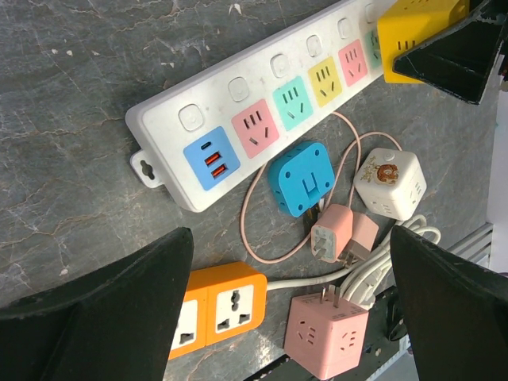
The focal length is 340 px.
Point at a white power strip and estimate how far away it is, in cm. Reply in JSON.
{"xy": [213, 127], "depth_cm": 23.2}
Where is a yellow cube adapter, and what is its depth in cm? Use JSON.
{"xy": [416, 19], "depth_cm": 27.0}
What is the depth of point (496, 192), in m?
0.73
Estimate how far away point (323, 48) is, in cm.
28.8
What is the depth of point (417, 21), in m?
0.27
